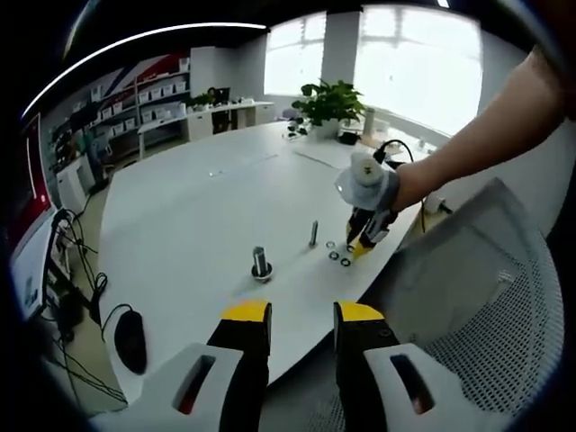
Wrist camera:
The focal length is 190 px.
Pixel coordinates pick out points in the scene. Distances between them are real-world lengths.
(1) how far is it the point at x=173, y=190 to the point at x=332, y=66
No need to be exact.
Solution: About 303 centimetres
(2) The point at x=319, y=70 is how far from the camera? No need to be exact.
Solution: About 244 centimetres
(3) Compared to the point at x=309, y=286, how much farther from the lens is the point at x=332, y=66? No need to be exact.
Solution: About 195 centimetres
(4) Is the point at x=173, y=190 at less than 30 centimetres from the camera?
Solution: Nope
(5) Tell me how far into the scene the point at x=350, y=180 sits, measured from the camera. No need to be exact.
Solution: About 24 centimetres
